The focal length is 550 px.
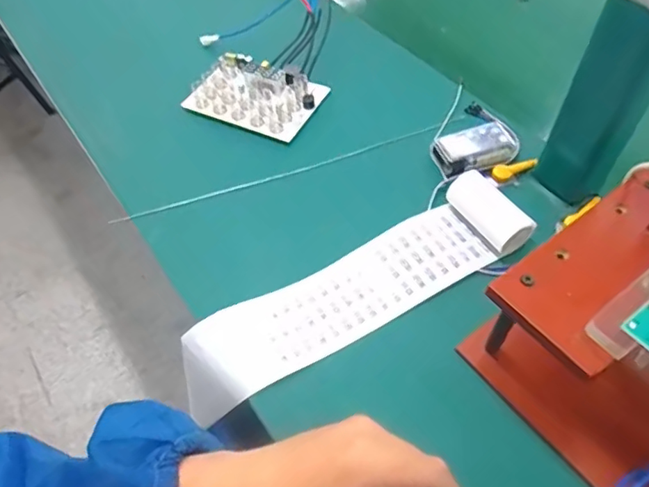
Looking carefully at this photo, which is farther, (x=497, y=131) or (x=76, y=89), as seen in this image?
(x=76, y=89)

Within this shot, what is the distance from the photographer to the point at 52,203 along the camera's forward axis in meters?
1.512

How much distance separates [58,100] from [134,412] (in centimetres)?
103.6

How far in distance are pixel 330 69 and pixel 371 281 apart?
1.073 ft

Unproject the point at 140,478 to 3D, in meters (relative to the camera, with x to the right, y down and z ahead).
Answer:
(-0.102, 0.131, 0.300)

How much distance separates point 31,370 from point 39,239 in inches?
17.75

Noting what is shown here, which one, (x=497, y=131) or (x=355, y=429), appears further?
(x=497, y=131)

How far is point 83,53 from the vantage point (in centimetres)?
107.8

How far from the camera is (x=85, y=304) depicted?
4.132 ft

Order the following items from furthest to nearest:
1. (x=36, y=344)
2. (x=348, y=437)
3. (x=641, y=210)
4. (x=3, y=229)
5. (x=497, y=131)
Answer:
(x=3, y=229), (x=36, y=344), (x=497, y=131), (x=641, y=210), (x=348, y=437)

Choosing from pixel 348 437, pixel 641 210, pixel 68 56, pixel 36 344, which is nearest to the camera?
pixel 348 437

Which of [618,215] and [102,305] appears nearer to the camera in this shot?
[618,215]

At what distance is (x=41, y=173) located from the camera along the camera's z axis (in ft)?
4.999

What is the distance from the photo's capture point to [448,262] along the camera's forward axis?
436 mm

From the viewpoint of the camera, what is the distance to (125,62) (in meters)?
1.149

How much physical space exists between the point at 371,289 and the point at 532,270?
5.29 inches

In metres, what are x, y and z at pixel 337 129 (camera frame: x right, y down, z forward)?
(0.017, -0.156, 0.750)

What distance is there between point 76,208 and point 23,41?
53.7 cm

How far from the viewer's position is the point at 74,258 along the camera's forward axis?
1.351 m

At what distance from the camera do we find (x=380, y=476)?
0.285 meters

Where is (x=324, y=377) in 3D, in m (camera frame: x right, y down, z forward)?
(0.000, 0.097, 0.400)

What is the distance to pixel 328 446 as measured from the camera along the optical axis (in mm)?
295

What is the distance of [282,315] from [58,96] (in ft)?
3.213
